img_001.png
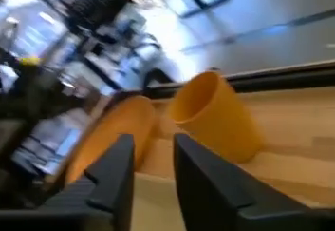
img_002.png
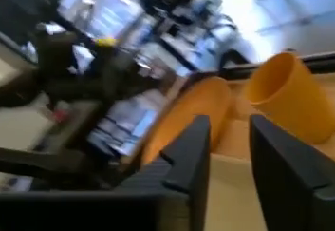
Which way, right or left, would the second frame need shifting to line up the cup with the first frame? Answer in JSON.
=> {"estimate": "left"}
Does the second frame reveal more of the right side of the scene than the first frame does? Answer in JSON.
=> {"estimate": "no"}
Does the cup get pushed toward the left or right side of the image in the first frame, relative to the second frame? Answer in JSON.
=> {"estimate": "left"}
